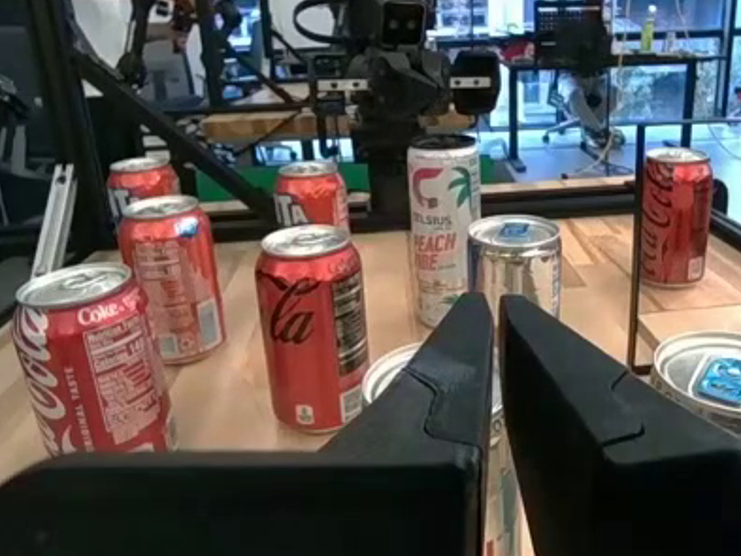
Which way, right or left in the camera's view, would the silver can at <515, 247> move if kicked on the side turned away from the red Coca-Cola can at <83, 340>? -> left
If a person looks straight into the lens, is the silver can at <515, 247> on their right side relative to the red Coca-Cola can at <83, 340>? -> no
